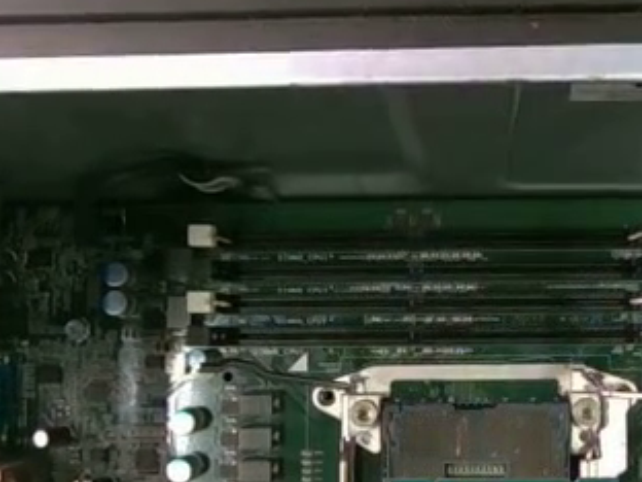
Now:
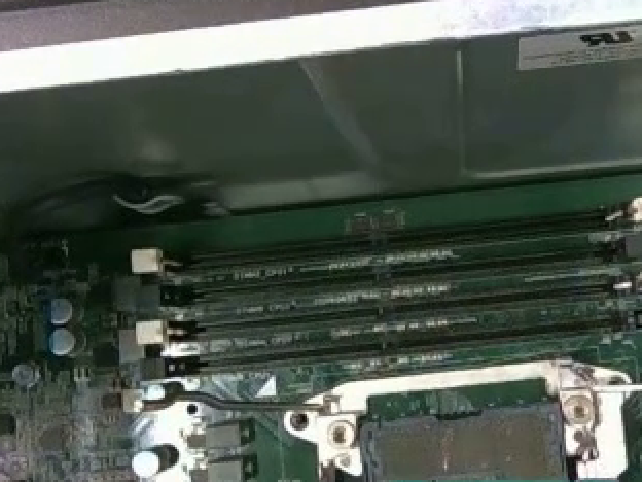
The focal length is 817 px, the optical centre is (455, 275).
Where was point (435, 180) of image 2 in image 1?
[474, 186]
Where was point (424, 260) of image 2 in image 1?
[456, 260]
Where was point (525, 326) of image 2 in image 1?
[543, 330]
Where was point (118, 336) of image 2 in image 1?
[166, 303]
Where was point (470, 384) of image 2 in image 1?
[487, 378]
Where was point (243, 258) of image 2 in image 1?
[288, 242]
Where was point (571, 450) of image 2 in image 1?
[575, 448]
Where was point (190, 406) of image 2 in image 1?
[226, 374]
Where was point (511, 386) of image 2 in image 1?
[525, 384]
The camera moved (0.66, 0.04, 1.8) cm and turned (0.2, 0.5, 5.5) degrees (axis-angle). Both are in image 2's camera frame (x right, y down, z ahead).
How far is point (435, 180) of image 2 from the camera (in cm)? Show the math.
In image 1: (474, 186)
Lens distortion: small
With the camera's turn undone = (474, 186) rotated by (-0.2, -0.5, -5.5) degrees = (458, 188)
Parallax in x = 458 - 435 = 23 px
Pixels from centre = 458 - 455 = 3 px
Depth = (focal length * move right - pixels from centre * move ahead) / parallax = (817 * 0.66 - 3 * 1.8) / 23 = (539.22 - 5.4) / 23 = 533.82 / 23 = 23.2 cm
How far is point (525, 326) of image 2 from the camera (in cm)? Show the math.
In image 1: (543, 330)
Lens distortion: small
With the camera's turn undone = (543, 330) rotated by (-0.2, -0.5, -5.5) degrees = (541, 324)
Parallax in x = 541 - 525 = 16 px
Pixels from centre = 541 - 455 = 86 px
Depth = (focal length * move right - pixels from centre * move ahead) / parallax = (817 * 0.66 - 86 * 1.8) / 16 = (539.22 - 154.8) / 16 = 384.42 / 16 = 24.0 cm
